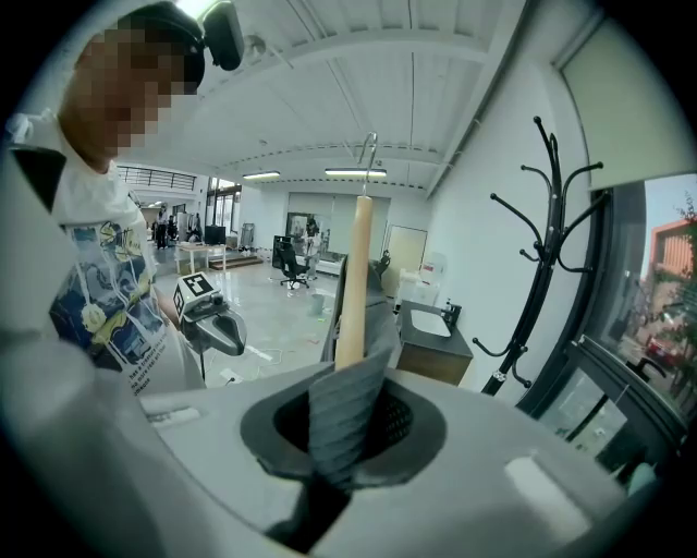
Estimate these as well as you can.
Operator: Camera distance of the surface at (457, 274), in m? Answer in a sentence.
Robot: The z-distance from the camera to the surface at (457, 274) is 1.48 m.
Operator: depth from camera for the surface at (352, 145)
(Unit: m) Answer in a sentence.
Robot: The distance from the camera to the surface at (352, 145) comes out to 2.39 m.
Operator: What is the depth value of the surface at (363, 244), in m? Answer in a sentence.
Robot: The surface at (363, 244) is at a depth of 0.10 m.
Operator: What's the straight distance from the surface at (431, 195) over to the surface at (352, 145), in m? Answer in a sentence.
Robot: distance from the surface at (431, 195) to the surface at (352, 145) is roughly 2.36 m
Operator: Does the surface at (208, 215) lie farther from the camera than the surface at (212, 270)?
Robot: yes
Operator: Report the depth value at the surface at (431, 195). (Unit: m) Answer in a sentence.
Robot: In this image, the depth of the surface at (431, 195) is roughly 3.62 m.
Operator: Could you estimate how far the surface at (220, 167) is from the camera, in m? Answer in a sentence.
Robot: The camera sees the surface at (220, 167) at a depth of 3.23 m.
